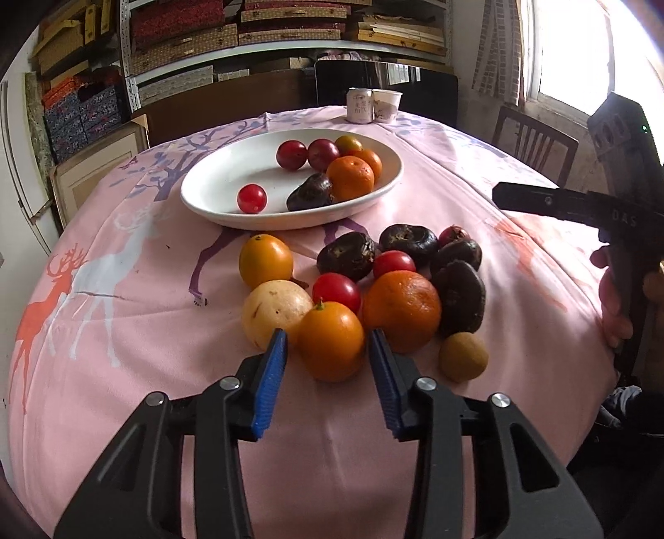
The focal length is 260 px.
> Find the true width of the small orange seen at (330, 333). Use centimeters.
3.2 centimeters
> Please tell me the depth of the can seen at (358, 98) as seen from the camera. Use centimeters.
49.0 centimeters
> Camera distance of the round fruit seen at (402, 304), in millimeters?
121 millimeters
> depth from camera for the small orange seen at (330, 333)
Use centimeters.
11.3 centimeters
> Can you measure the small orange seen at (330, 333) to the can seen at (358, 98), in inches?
22.8 inches
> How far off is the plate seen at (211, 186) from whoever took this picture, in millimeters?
276 millimeters
